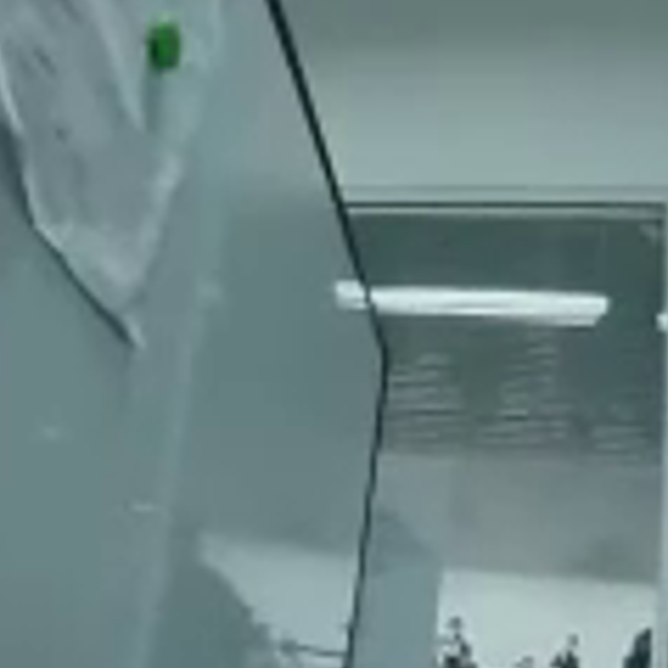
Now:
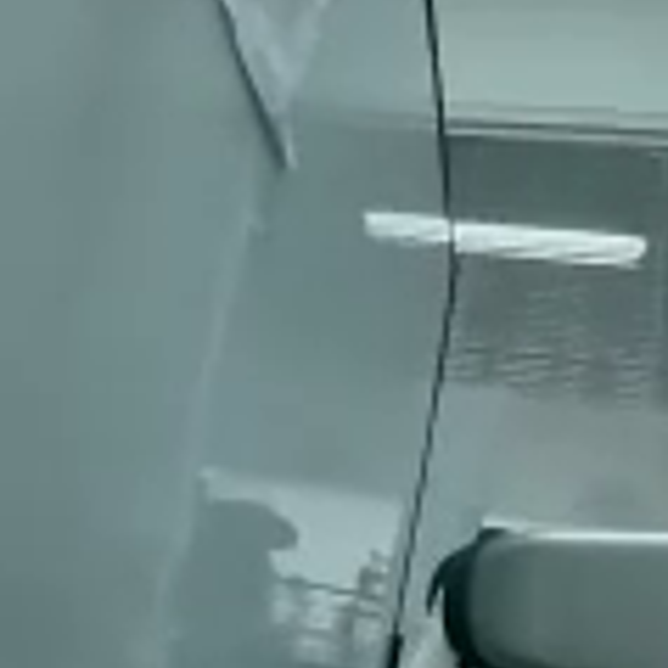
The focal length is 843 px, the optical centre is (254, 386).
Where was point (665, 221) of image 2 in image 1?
[617, 282]
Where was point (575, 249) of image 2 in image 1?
[538, 311]
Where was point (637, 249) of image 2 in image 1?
[599, 308]
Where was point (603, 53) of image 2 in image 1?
[539, 131]
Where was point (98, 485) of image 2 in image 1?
out of view
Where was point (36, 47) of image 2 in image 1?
out of view
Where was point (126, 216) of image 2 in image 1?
out of view
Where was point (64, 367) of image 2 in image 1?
out of view
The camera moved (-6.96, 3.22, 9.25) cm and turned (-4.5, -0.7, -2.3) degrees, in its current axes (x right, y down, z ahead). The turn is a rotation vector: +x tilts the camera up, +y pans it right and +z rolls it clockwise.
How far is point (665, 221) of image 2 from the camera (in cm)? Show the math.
Same point in image 1: (617, 282)
Lens distortion: too large to triangulate
Estimated depth ≈ 185.5 cm
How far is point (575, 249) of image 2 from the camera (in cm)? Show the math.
Same point in image 1: (538, 311)
Lens distortion: too large to triangulate
Estimated depth ≈ 191.2 cm
